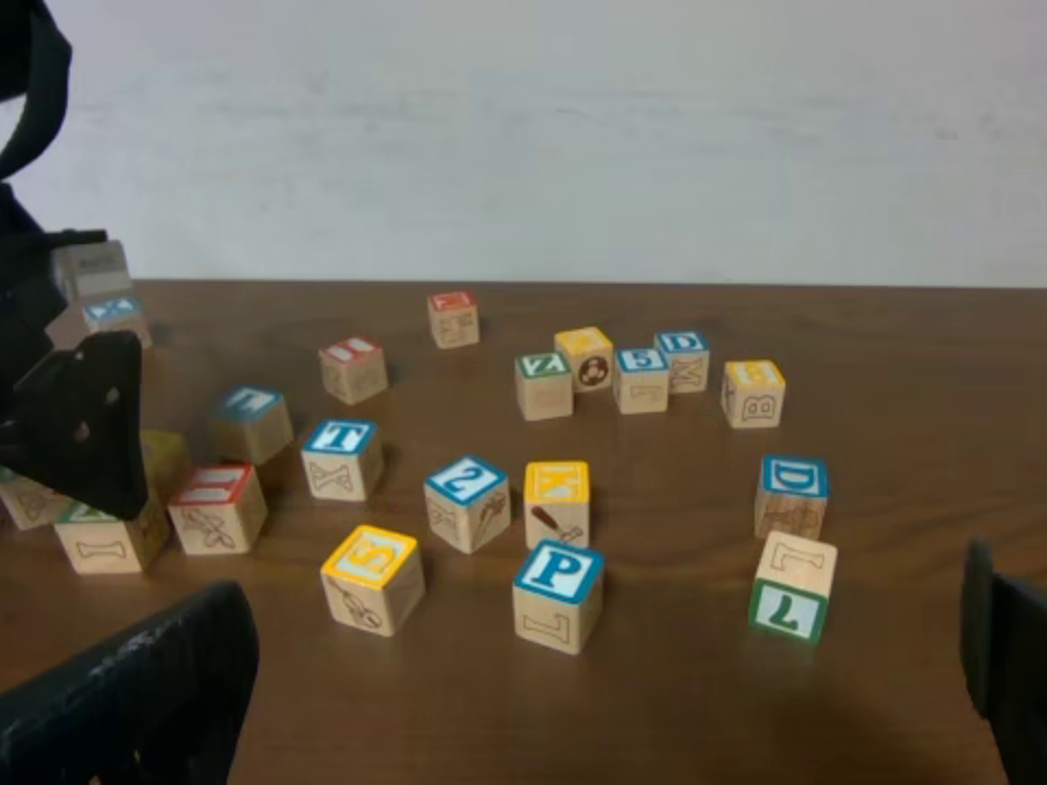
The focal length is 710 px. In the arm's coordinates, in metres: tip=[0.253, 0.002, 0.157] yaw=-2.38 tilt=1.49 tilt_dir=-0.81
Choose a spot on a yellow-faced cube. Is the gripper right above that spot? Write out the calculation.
Yellow-faced cube: at (751, 389)
Going straight down, the gripper lands: below the picture
Offset right in the picture ≈ 0.086 m
Offset up in the picture ≈ 0.308 m
Picture right, in the arm's axes = (cos(yaw), sin(yaw)) = (cos(-2.38), sin(-2.38)) = (-0.724, -0.690)
Picture up, in the arm's axes = (-sin(yaw), cos(yaw)) = (0.690, -0.724)
Move = offset right × picture right + offset up × picture up = 0.086 × (-0.724, -0.690) + 0.308 × (0.690, -0.724) = (0.150, -0.282) m
New position = tip + move = (0.253, 0.002) + (0.150, -0.282) = (0.403, -0.280) m
Distance to move = √(0.150² + (-0.282)²) = 0.319 m
Lined up (within 0.02 m)? 0.319 ≥ 0.02, so no
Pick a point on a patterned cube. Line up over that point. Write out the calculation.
Patterned cube: at (465, 489)
Going straight down, the gripper lands: below the picture
Offset right in the picture ≈ -0.066 m
Offset up in the picture ≈ 0.203 m
Picture right, in the arm's axes = (cos(yaw), sin(yaw)) = (cos(-2.38), sin(-2.38)) = (-0.724, -0.690)
Picture up, in the arm's axes = (-sin(yaw), cos(yaw)) = (0.690, -0.724)
Move = offset right × picture right + offset up × picture up = -0.066 × (-0.724, -0.690) + 0.203 × (0.690, -0.724) = (0.188, -0.101) m
New position = tip + move = (0.253, 0.002) + (0.188, -0.101) = (0.441, -0.099) m
Distance to move = √(0.188² + (-0.101)²) = 0.213 m
Lined up before the move (within 0.02 m)? 0.213 ≥ 0.02, so no
